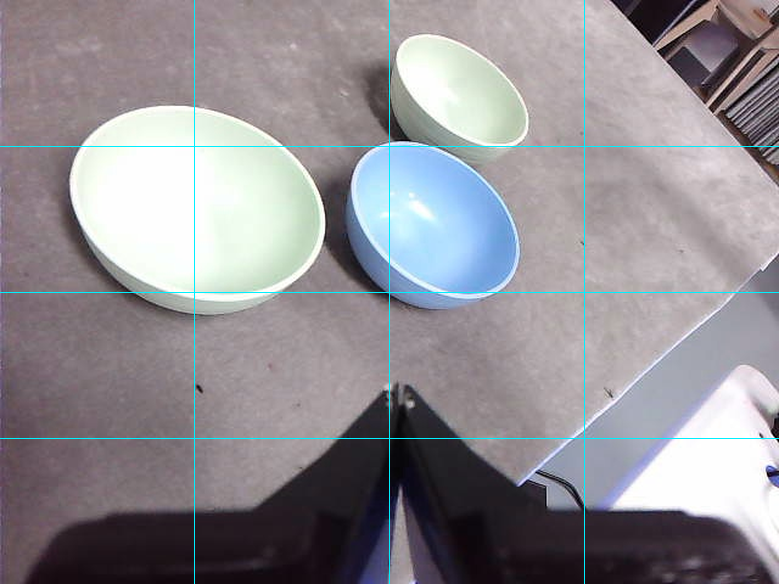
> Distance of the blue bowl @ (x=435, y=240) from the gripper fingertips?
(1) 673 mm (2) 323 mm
(2)
